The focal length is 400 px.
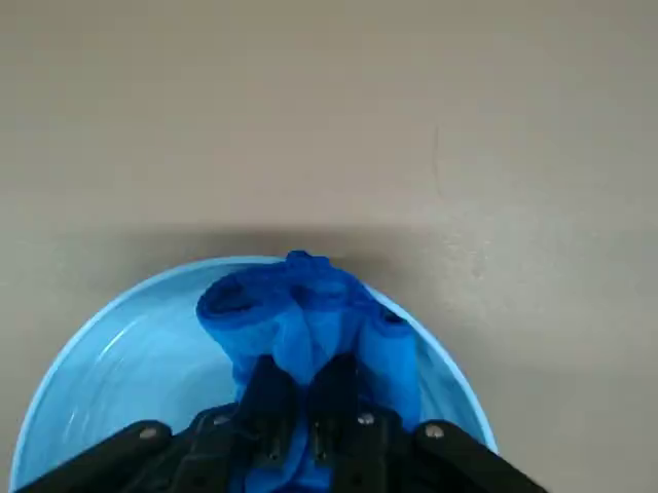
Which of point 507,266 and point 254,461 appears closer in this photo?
point 254,461

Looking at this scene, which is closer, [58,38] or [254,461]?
[254,461]

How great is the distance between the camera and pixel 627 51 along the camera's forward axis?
17.1 centimetres

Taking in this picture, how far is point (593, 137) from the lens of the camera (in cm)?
17.2

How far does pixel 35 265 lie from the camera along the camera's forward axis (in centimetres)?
19.0

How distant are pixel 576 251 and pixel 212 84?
0.18 meters

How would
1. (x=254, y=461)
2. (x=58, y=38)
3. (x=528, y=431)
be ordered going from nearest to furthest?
(x=254, y=461) < (x=528, y=431) < (x=58, y=38)

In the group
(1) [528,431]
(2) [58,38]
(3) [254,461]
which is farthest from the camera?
(2) [58,38]

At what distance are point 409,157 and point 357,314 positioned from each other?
0.08 meters

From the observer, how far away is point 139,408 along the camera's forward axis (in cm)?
17.7

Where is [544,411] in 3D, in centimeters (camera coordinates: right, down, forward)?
(9.2, 7.0, 17.1)

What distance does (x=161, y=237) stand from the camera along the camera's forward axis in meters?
0.19

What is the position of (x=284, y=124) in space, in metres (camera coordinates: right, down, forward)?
(-0.022, -0.058, 0.183)

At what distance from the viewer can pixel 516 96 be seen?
175 millimetres

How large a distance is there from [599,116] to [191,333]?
203 mm

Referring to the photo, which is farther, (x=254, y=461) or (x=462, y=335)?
(x=462, y=335)

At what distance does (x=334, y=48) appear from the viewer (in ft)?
0.59

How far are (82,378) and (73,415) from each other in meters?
0.02

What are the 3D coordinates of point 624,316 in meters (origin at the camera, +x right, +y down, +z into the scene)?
(0.126, 0.028, 0.169)

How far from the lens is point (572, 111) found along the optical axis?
0.17 metres

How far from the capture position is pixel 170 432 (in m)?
0.10

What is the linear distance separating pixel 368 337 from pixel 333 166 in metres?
0.08

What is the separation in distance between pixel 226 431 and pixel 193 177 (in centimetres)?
12.6
